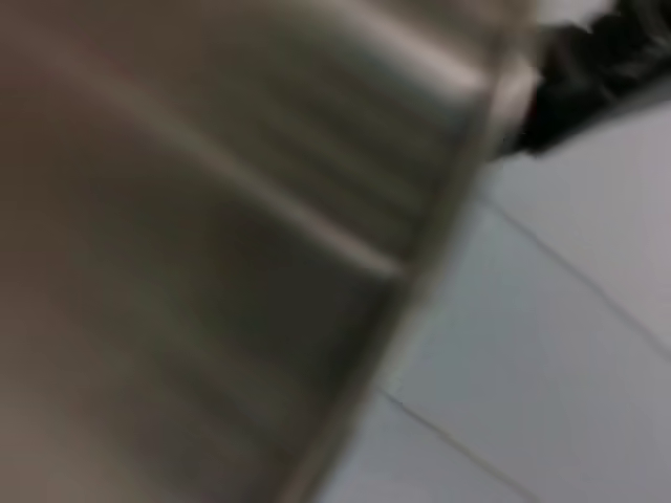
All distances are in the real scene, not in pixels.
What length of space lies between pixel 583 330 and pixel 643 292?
77mm

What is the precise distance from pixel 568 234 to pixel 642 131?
14.5 cm

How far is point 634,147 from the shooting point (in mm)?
684

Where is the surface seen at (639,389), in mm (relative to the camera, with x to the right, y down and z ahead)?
(332, 153, 718)

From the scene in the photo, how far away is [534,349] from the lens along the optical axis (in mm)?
723

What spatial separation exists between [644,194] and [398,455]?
1.253ft

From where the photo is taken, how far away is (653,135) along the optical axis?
66.9 cm

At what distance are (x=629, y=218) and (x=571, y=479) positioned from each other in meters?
0.293

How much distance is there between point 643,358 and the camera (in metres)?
0.728

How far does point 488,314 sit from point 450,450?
0.504 feet

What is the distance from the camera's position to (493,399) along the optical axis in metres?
0.695

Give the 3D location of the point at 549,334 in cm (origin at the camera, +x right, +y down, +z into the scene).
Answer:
(23.8, 9.4, 73.2)

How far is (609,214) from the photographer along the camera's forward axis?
724 mm

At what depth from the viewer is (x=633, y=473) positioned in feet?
2.321

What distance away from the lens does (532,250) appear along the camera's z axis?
750 millimetres

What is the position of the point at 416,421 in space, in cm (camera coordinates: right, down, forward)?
(7.7, 17.5, 66.1)

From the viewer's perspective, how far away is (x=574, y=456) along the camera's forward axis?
700 millimetres

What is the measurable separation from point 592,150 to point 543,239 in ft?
0.402
